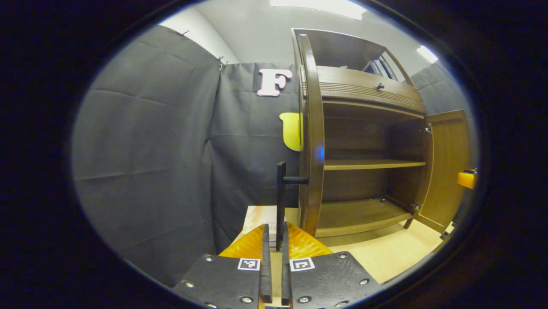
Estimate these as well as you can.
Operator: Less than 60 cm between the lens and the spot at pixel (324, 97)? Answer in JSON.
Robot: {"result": true}
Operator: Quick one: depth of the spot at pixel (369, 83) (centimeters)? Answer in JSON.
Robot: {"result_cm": 34.5}
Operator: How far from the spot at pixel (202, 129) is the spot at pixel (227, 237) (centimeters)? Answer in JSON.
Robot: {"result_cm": 100.6}
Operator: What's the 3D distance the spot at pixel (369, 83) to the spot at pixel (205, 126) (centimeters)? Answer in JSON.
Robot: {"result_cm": 98.6}
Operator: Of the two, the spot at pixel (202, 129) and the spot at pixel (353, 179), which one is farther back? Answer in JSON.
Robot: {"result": "spot at pixel (202, 129)"}
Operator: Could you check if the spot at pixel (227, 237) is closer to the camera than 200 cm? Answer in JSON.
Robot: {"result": true}
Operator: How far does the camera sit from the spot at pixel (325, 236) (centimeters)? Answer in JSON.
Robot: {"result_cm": 43.2}
